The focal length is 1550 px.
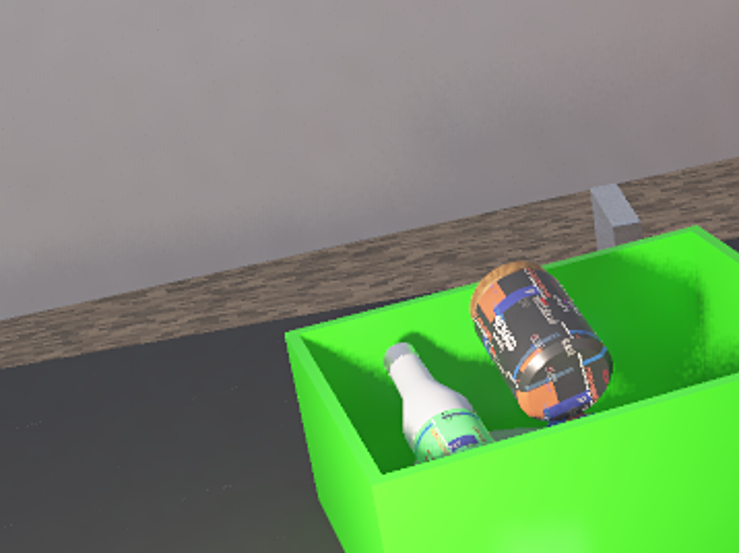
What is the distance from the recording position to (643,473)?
115.1 centimetres

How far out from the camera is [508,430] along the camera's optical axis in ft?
4.67

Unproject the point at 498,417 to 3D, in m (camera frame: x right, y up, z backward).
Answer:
(0.120, -0.132, -1.440)

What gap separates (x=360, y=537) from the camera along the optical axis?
1220 mm

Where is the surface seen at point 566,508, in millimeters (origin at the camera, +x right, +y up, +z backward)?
(146, -173, -1144)

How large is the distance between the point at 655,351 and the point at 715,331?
0.06 m

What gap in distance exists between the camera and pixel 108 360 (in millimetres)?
1806

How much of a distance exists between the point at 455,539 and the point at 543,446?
0.09 m

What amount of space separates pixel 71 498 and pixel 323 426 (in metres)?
0.36

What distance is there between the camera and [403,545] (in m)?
1.12

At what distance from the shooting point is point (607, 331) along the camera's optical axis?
143.9cm

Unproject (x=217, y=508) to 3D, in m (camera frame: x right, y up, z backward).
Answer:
(-0.140, -0.215, -1.446)

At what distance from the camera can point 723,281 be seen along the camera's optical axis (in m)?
1.38

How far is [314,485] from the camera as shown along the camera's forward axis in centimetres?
145.4

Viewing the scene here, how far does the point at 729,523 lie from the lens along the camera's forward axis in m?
1.19
